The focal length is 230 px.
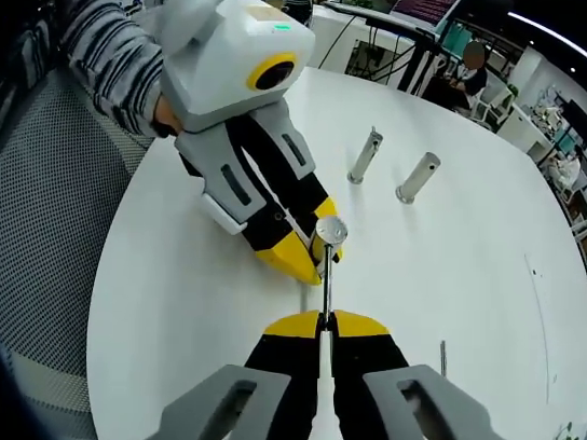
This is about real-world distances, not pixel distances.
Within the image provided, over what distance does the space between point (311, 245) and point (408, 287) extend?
111mm

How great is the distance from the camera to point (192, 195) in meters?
0.203

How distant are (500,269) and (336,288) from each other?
0.242 meters

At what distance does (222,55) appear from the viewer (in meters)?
0.071

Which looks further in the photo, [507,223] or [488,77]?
[488,77]

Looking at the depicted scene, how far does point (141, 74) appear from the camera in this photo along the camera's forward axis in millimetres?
104

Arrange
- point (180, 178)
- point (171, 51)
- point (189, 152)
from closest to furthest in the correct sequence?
point (171, 51)
point (189, 152)
point (180, 178)

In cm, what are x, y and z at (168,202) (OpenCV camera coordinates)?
(-12.0, -1.6, 19.5)

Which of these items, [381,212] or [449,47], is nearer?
[381,212]

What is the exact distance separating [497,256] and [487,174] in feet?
0.679

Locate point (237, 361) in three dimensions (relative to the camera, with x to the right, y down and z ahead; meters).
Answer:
(-0.041, 0.099, 0.135)

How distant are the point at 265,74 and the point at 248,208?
0.072 meters

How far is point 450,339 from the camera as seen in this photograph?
156mm

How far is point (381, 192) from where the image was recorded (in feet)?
0.793

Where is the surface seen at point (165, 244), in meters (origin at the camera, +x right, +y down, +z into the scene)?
(-0.110, 0.021, 0.173)

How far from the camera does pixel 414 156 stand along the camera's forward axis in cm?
29.6

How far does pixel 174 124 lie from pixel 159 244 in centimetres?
10.4

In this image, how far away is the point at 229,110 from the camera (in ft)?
0.366

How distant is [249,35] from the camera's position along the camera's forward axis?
0.067 metres

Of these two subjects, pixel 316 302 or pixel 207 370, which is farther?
pixel 316 302

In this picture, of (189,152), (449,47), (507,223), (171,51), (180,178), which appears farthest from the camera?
(449,47)

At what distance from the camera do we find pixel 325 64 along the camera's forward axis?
1561mm

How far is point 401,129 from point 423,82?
1.870 metres
